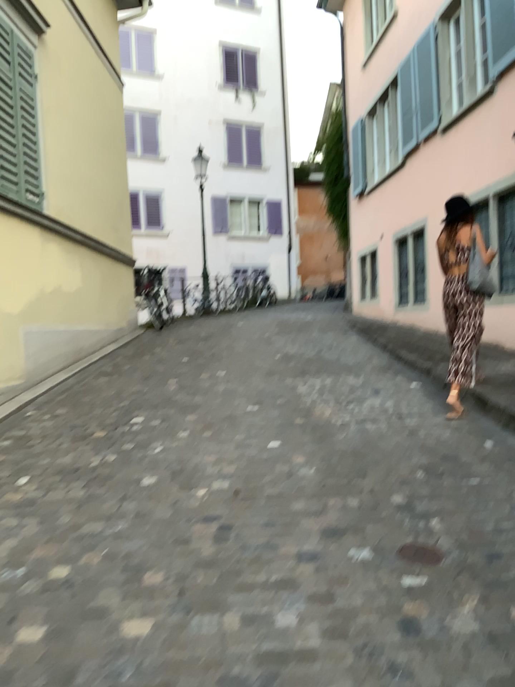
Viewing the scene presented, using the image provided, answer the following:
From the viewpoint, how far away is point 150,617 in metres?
2.04

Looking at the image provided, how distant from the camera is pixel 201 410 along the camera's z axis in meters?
4.66

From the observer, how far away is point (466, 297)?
4488 mm

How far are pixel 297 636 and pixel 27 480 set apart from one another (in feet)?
6.54

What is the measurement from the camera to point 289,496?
9.84ft

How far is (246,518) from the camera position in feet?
9.10

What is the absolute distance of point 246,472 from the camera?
3.34 metres

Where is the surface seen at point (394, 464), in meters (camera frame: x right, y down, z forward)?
(0.82, 0.76, 3.41)

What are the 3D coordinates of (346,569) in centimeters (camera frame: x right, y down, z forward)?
(36, 94, 233)

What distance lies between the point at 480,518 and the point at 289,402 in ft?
7.48

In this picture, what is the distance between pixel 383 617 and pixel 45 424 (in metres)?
3.13

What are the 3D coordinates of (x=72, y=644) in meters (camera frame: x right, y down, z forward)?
(-0.61, 1.02, 1.90)

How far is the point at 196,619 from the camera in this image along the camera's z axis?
202cm

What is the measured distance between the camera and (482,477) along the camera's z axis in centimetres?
316

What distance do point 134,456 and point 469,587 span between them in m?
2.16

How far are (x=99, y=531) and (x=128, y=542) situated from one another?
19cm

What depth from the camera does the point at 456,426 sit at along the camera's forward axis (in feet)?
13.2
